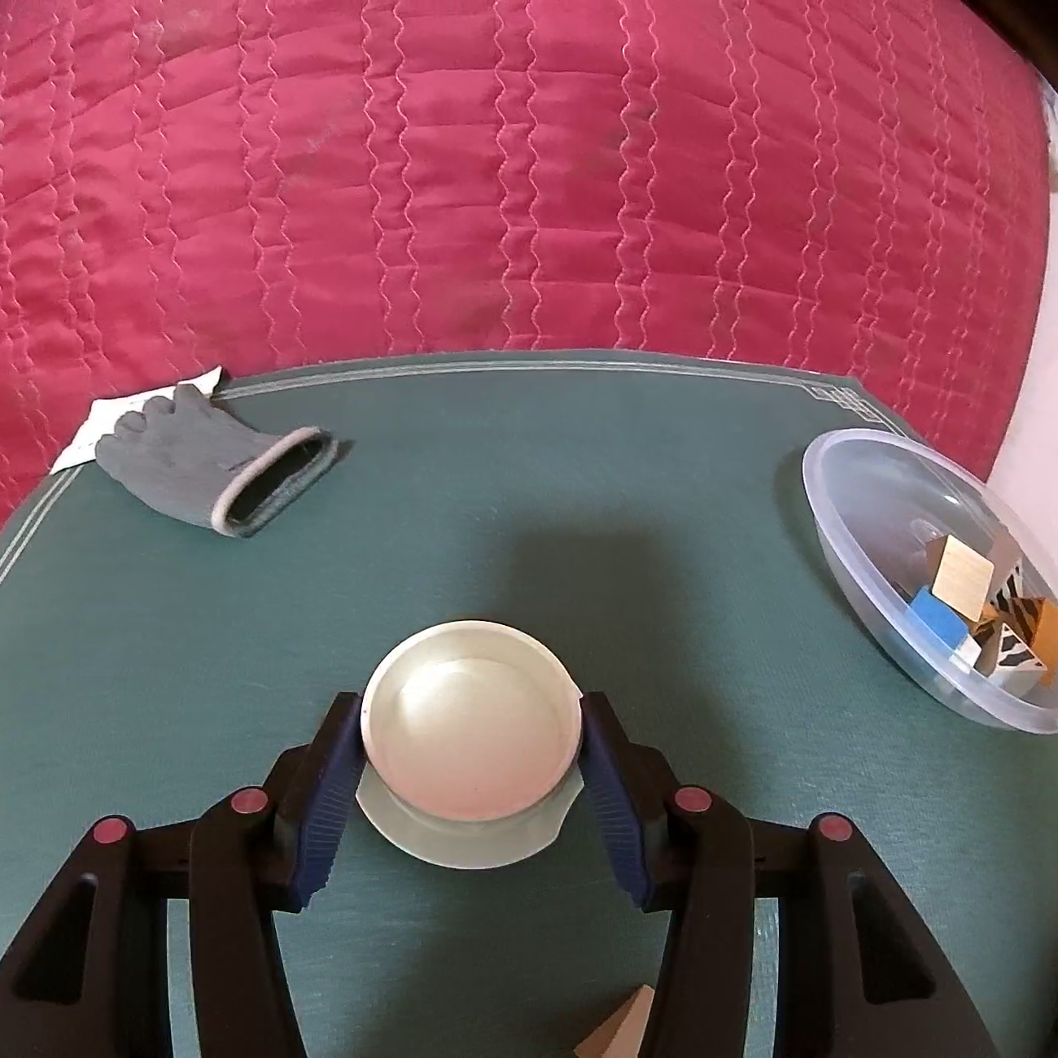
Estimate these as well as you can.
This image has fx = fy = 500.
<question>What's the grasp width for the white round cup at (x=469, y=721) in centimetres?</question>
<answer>4.9 cm or so.</answer>
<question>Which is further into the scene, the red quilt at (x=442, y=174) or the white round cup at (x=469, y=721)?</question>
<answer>The more distant is the red quilt.</answer>
